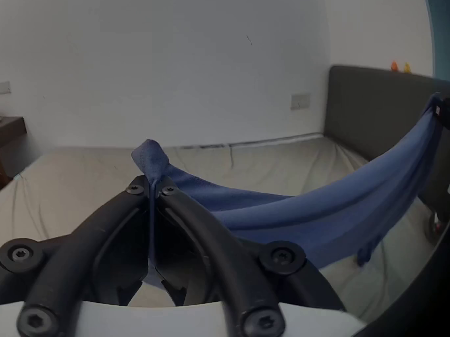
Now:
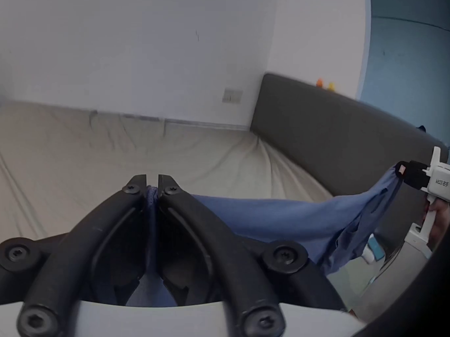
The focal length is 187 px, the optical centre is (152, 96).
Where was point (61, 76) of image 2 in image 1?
[103, 115]
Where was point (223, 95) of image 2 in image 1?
[291, 103]
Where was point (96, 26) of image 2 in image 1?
[131, 53]
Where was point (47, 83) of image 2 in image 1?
[89, 125]
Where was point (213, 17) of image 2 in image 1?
[261, 13]
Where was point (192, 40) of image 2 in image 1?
[244, 46]
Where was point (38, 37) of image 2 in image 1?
[70, 77]
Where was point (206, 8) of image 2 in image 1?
[250, 4]
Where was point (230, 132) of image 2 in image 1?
[305, 145]
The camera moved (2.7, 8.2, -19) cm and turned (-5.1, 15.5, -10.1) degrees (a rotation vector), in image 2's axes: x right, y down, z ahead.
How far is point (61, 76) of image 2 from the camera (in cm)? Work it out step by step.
Same point in image 1: (103, 115)
Lens distortion: too large to triangulate
Depth by eye: about 122.2 cm
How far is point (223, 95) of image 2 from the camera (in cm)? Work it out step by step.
Same point in image 1: (291, 103)
Lens distortion: too large to triangulate
Depth by eye: about 140.0 cm
